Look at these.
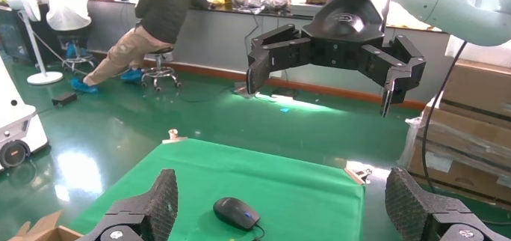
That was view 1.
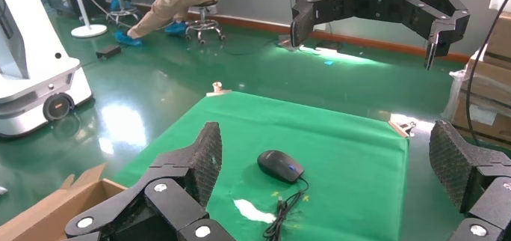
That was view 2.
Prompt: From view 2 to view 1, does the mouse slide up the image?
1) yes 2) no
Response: 2

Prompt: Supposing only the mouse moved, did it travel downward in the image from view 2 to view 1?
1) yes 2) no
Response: 1

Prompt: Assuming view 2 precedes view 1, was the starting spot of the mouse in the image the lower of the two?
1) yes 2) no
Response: 2

